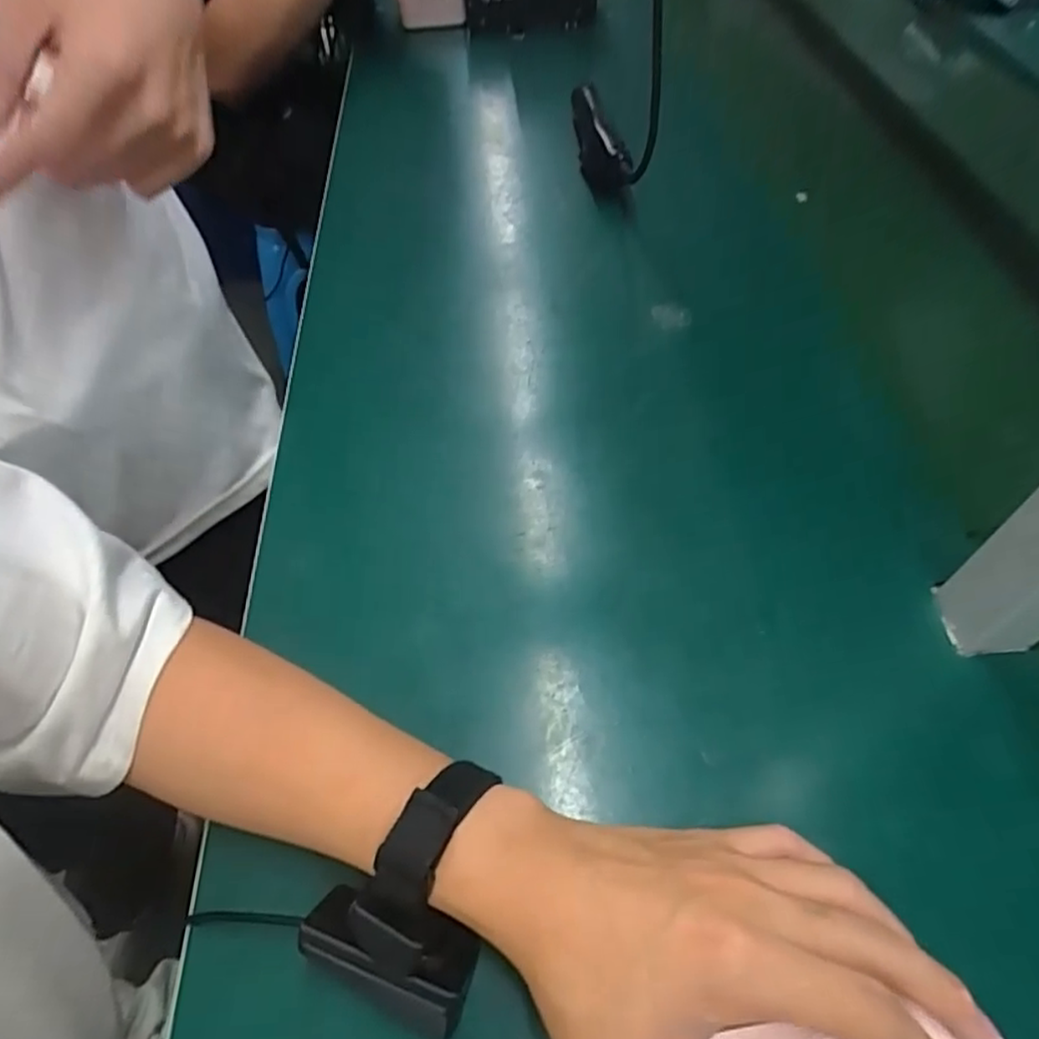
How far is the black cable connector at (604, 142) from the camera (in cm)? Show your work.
Endpoints: (571, 92), (621, 191)
Actual span: about 11.8 cm
Apparent span = sqrt((621 - 571)^2 + (191 - 92)^2) = 111 px
Focal length: about 670 px
Depth = focal length * actual span / apparent span = 670 * 11.8 / 111 = 71.2 cm
